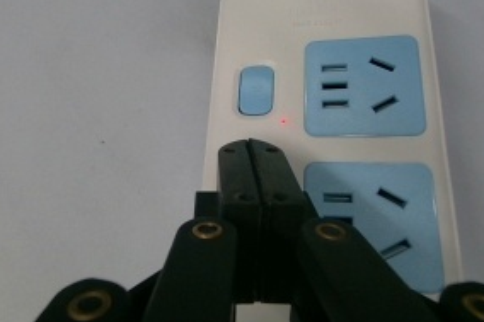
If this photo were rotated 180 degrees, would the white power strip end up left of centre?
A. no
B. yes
B
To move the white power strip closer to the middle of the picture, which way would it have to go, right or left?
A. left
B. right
A
